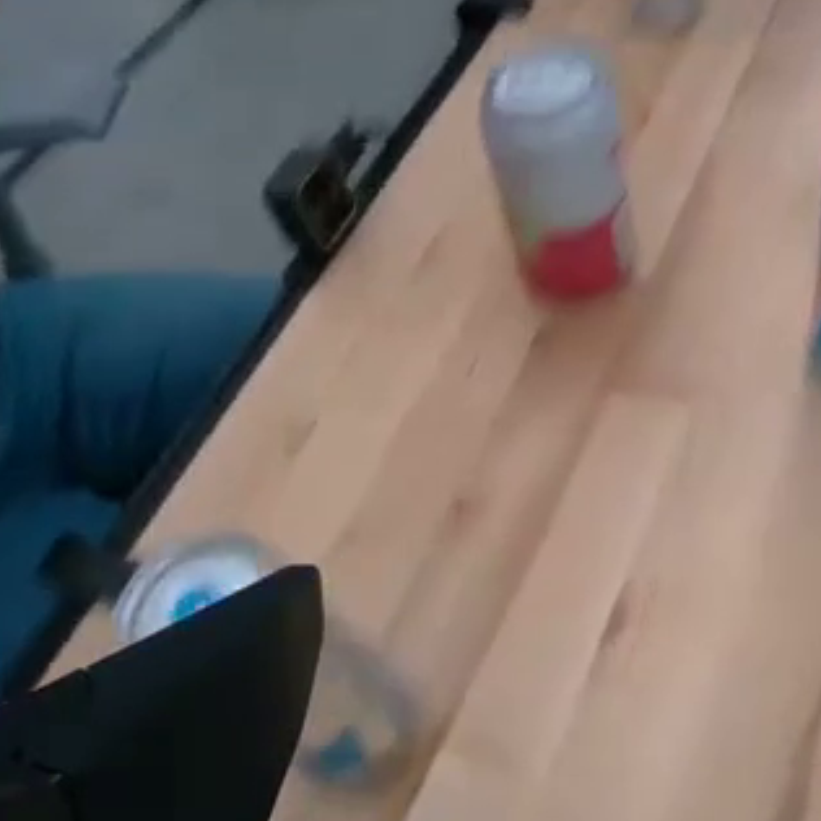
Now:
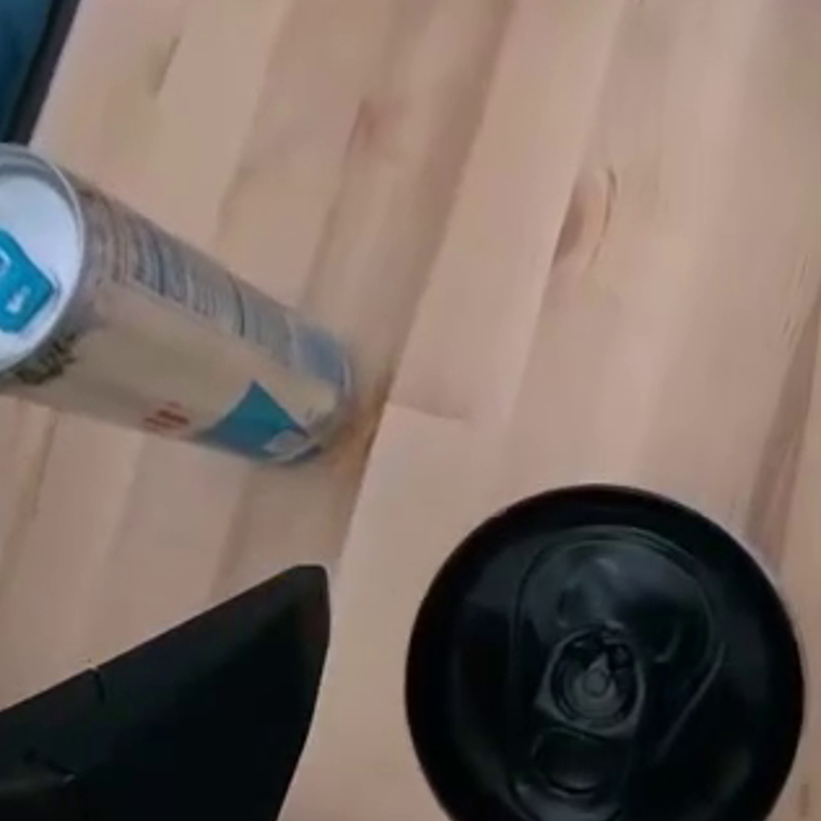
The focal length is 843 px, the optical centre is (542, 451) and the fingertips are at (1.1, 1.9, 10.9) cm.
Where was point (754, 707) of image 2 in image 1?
out of view
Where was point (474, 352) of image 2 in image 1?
[521, 715]
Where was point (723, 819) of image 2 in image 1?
out of view
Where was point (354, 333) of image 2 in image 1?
[422, 681]
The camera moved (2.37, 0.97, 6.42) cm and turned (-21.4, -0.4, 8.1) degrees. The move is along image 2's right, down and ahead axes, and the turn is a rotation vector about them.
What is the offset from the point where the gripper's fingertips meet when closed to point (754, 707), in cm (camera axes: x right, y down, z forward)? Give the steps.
Match in image 1: out of view, so can't triangulate
Estimated depth ≈ 11.3 cm
Right of the camera = (x - centre x) × depth / focal length = (754 - 542) × 11.3 / 843 = 2.8 cm
Down from the camera = (y - centre y) × depth / focal length = (707 - 451) × 11.3 / 843 = 3.4 cm
From the fingertips = (right, down, depth) - fingertips = (2.8, 3.4, 11.3) - (1.1, 1.9, 10.9) = (1.7, 1.5, 0.4) cm
Would the fingertips close on that exact spot? maybe
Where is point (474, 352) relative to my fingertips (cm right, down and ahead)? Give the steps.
Match in image 1: (521, 715)
Lens distortion: small
Corrected for the turn = (521, 715) rotated by (21.4, 0.4, -8.1) degrees = (542, 393)
Disparity in x = 542 - 474 = 68 px
Pixels from centre = 542 - 542 = 0 px
Depth = (focal length × move right - pixels from centre × move ahead) / disparity = (843 × 2.37 - 0 × 6.42) / 68 = (1997.91 - 0) / 68 = 1997.91 / 68 = 29.4 cm
Right of the camera = (x - centre x) × depth / focal length = (474 - 542) × 29.4 / 843 = -2.4 cm
Down from the camera = (y - centre y) × depth / focal length = (352 - 451) × 29.4 / 843 = -3.5 cm
From the fingertips = (right, down, depth) - fingertips = (-2.4, -3.5, 29.4) - (1.1, 1.9, 10.9) = (-3.5, -5.4, 18.5) cm
Would the fingertips close on that exact spot? no
